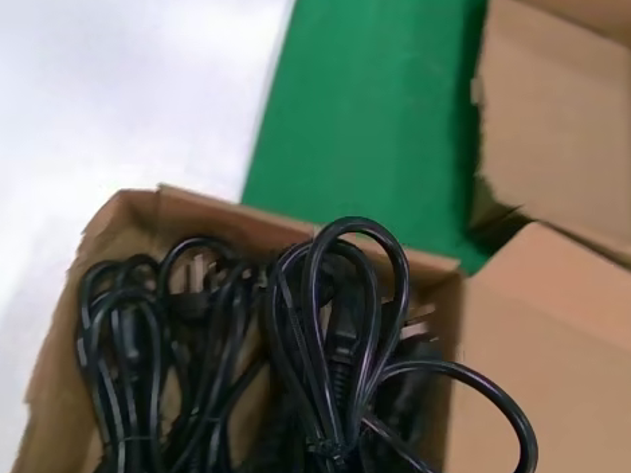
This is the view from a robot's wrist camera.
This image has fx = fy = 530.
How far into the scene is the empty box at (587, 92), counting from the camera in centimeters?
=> about 47.1 centimetres
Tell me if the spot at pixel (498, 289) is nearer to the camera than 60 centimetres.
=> yes
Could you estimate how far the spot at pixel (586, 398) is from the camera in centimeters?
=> about 34.1 centimetres
